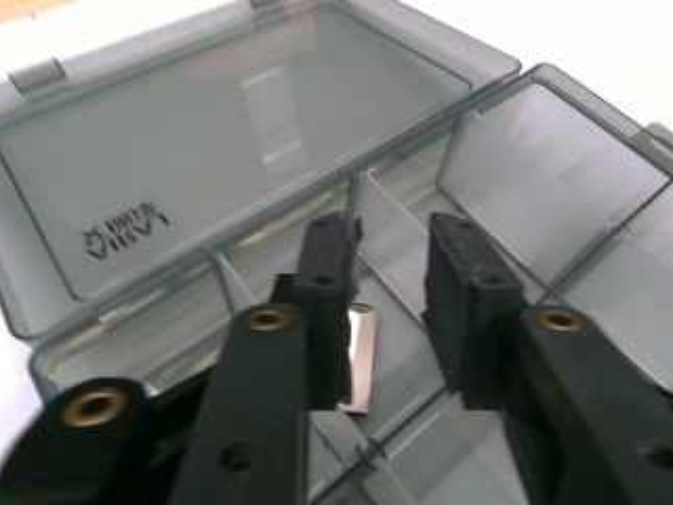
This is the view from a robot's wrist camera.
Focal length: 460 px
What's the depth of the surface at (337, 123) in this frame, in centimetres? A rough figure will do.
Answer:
Approximately 20 centimetres.
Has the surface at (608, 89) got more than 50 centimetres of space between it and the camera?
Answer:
Nope
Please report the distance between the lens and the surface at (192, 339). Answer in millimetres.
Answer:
Roughly 150 millimetres.
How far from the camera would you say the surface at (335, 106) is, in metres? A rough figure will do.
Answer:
Estimated at 0.21 metres.
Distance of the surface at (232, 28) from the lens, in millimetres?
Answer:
Close to 229 millimetres.
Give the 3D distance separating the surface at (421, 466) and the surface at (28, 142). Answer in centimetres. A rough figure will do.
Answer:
My estimate is 19 centimetres.
